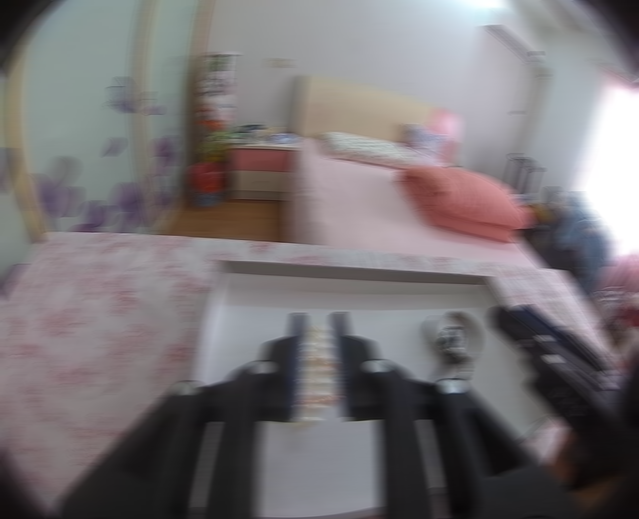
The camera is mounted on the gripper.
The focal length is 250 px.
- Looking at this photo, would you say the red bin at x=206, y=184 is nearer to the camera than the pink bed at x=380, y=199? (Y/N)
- N
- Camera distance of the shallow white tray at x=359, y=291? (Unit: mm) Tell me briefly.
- Roughly 247 millimeters from the viewpoint.
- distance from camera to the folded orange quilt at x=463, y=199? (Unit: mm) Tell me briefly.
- Around 973 millimeters.
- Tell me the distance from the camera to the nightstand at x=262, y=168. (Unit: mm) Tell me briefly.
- About 1672 millimeters from the camera.
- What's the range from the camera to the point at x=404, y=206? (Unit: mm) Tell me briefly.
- I'd estimate 1176 millimeters.
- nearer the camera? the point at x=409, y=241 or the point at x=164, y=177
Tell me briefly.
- That's the point at x=409, y=241.
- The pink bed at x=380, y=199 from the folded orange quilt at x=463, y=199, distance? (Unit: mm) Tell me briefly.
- 422 millimeters
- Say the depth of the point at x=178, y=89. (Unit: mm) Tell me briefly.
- It's 1188 millimeters away.
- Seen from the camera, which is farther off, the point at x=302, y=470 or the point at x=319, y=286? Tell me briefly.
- The more distant is the point at x=319, y=286.
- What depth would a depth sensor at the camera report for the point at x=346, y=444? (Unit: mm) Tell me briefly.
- It's roughly 138 millimeters from the lens.
